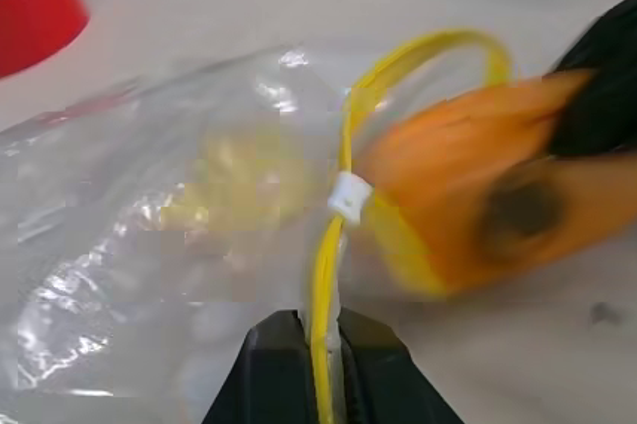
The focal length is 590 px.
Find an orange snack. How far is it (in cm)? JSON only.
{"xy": [499, 210], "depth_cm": 13.2}
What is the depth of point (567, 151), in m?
0.132
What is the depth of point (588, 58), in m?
0.137
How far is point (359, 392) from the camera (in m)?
0.072
